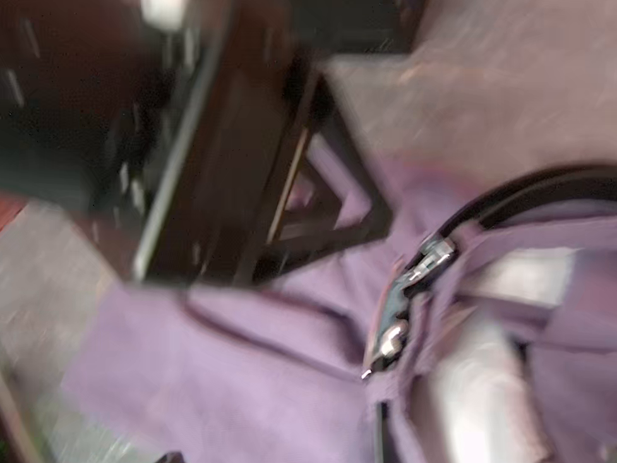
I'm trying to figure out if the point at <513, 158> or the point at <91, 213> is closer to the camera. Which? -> It's the point at <91, 213>.
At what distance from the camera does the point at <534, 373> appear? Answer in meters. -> Estimated at 0.191 meters.
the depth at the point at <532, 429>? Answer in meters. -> Maybe 0.183 meters.
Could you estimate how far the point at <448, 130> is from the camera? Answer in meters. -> Estimated at 0.358 meters.
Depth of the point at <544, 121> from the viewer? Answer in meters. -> Roughly 0.319 meters.
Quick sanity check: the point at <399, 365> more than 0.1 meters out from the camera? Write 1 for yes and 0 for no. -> 1
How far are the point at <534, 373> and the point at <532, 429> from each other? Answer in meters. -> About 0.024 meters apart.
